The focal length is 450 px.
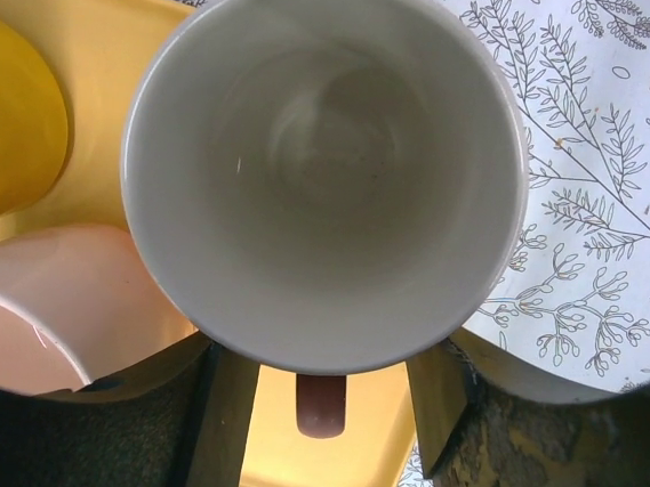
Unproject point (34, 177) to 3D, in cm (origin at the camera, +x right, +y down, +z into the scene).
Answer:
(-11.2, -2.6, 17.4)

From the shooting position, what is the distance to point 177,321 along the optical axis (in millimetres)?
171

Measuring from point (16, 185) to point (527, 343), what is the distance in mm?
225

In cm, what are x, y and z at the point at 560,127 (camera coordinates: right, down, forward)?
(9.9, -4.9, 18.5)

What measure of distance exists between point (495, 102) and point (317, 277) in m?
0.059

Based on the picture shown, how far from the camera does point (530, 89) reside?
0.596ft

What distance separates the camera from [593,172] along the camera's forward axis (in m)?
0.188

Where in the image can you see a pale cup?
(326, 164)

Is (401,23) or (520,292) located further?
(520,292)

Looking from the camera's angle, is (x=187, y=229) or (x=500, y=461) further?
(x=187, y=229)

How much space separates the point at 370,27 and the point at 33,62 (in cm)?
14.3

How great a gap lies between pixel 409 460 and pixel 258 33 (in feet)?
0.697

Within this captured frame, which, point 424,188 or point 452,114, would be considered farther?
point 424,188

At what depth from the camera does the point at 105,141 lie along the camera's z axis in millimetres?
190

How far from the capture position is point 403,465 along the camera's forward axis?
213 mm

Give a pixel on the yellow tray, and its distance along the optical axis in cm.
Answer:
[343,471], 22.6 cm

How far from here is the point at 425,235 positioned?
0.113m

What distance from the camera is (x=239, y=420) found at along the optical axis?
116 mm

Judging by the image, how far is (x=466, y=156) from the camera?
0.103 meters
